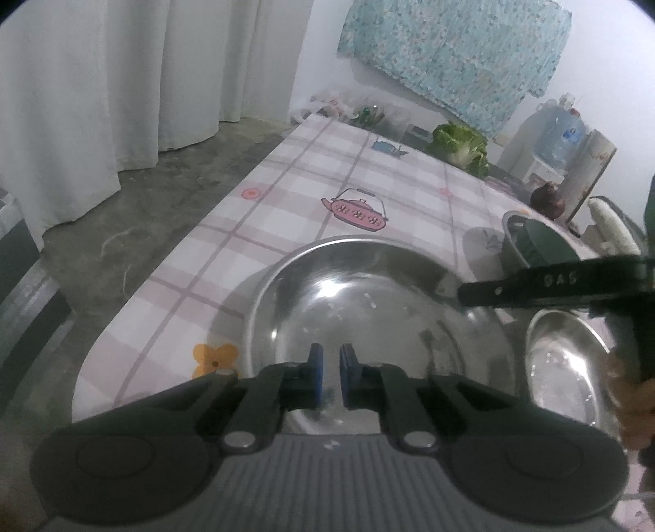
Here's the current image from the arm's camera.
What distance separates the spot at <238, 266> from the camera? (Unit: cm) Roughly is fine.
24 centimeters
So how far is the spot at <455, 125> from the spot at <212, 153>? (Unit: cm) Roughly is fine.
106 centimeters
Need depth of the spot at <167, 384> from the camera. (Unit: cm) Roughly is fine.
16 centimeters
Which is closer to where the photo was taken from, the spot at <455, 125> or the spot at <163, 206>?
the spot at <455, 125>
What's the depth to the spot at <492, 46>? (Unit: cm) Roughly is fine.
130 centimeters
